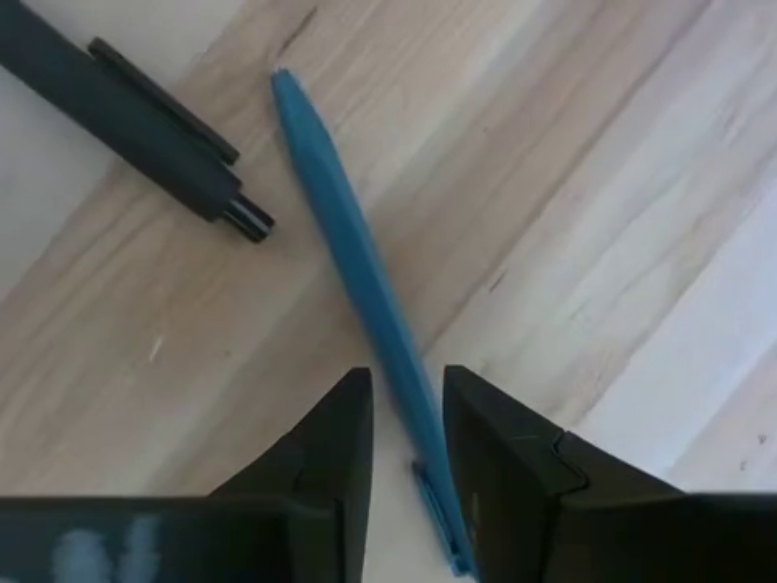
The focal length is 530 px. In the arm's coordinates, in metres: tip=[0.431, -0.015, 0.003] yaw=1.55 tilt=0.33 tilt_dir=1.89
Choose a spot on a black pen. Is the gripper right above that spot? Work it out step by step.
Black pen: at (97, 99)
Going straight down, the gripper lands at: (391, 363)
Offset right in the image ≈ -0.054 m
Offset up in the image ≈ 0.055 m
Image right, in the arm's axes = (cos(yaw), sin(yaw)) = (cos(1.55), sin(1.55)) = (0.021, 1.000)
Image up, in the arm's axes = (-sin(yaw), cos(yaw)) = (-1.000, 0.021)
Move = offset right * image right + offset up * image up = -0.054 * (0.021, 1.000) + 0.055 * (-1.000, 0.021) = (-0.056, -0.053) m
Goal = tip + move = (0.431, -0.015) + (-0.056, -0.053) = (0.375, -0.068) m
Distance to move = sqrt((-0.056)^2 + (-0.053)^2) = 0.077 m
Lined up (within 0.02 m)? 0.077 >= 0.02, so no
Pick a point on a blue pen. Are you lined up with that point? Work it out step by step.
Blue pen: at (355, 284)
Going straight down, the gripper lands at: (391, 363)
Offset right in the image ≈ -0.008 m
Offset up in the image ≈ 0.019 m
Image right, in the arm's axes = (cos(yaw), sin(yaw)) = (cos(1.55), sin(1.55)) = (0.021, 1.000)
Image up, in the arm's axes = (-sin(yaw), cos(yaw)) = (-1.000, 0.021)
Move = offset right * image right + offset up * image up = -0.008 * (0.021, 1.000) + 0.019 * (-1.000, 0.021) = (-0.019, -0.008) m
Goal = tip + move = (0.431, -0.015) + (-0.019, -0.008) = (0.412, -0.023) m
Distance to move = sqrt((-0.019)^2 + (-0.008)^2) = 0.021 m
Lined up (within 0.02 m)? 0.021 >= 0.02, so no
